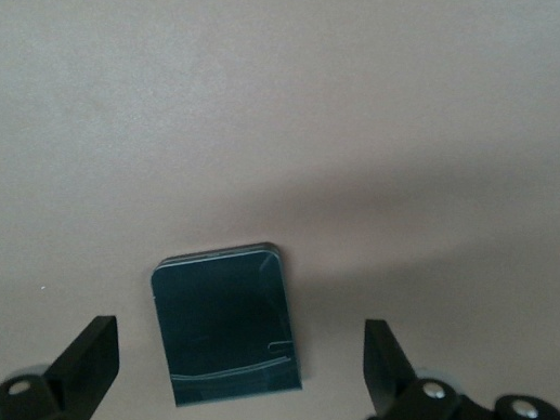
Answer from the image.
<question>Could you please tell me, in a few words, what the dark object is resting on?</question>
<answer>On a plain, pale surface.</answer>
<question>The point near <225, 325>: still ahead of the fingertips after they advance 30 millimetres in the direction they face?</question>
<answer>Yes</answer>
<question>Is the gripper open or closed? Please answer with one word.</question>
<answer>Open</answer>
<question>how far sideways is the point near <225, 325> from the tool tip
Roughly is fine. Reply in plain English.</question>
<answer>Seen from the wrist camera, the point near <225, 325> is offset from the fingertips by 14 millimetres to the left.</answer>
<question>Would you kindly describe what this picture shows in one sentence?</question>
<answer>A dark, glossy, roughly rectangular object lies on a plain pale surface, with two black gripper fingers at the lower edges of the view and soft shadows to the right.</answer>
